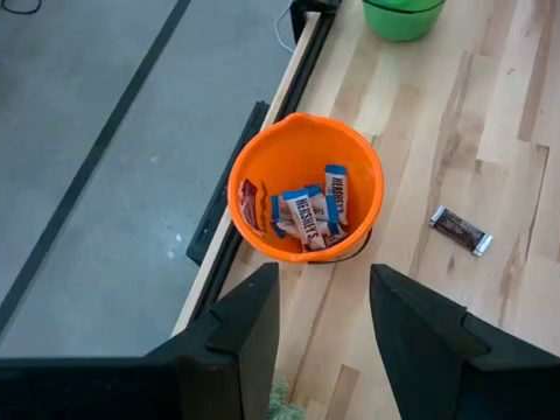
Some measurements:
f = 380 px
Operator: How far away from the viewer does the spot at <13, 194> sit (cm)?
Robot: 174.5 cm from the camera.
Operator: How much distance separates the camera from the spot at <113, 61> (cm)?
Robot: Depth: 189.4 cm.
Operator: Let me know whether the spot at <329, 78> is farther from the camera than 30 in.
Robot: no
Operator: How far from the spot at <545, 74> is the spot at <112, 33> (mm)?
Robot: Estimated: 2020 mm.
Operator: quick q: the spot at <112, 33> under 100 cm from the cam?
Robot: no
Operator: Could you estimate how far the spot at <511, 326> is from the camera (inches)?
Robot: Somewhere near 17.5 in.
